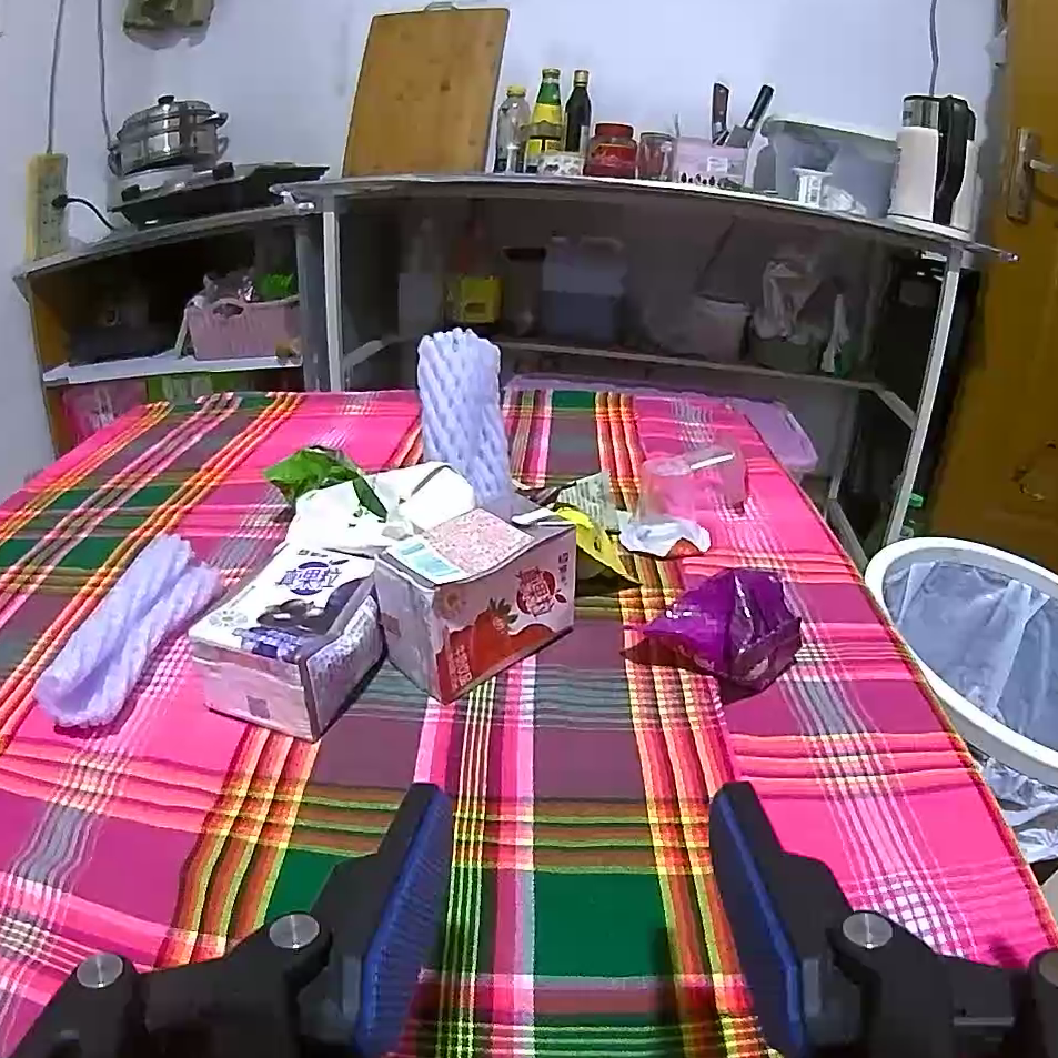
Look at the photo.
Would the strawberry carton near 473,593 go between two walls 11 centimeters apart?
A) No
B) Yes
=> B)
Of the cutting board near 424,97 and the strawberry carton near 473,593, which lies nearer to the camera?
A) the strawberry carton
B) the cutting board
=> A)
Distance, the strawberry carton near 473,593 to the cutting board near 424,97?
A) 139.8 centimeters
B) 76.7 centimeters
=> A)
